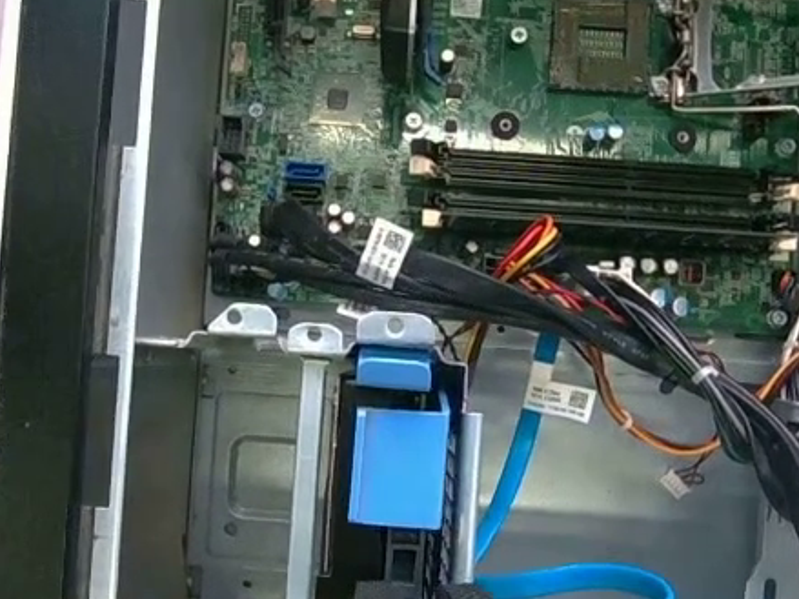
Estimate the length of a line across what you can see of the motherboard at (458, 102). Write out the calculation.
Actual size ≈ 24.0 cm
Endpoints: (223, 94), (796, 115)
Size in pixels = √((796 - 223)² + (115 - 94)²) = 573 px
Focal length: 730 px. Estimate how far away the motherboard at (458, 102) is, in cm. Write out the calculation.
Distance from the camera = focal length × actual size / size in pixels = 730 × 24.0 / 573 = 30.6 cm
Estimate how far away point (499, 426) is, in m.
0.315
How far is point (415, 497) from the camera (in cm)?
16.0
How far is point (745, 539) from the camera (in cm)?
31.4
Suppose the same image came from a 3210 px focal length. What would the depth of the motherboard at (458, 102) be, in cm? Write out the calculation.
Distance from the camera = focal length × actual size / size in pixels = 3210 × 24.0 / 573 = 134.5 cm
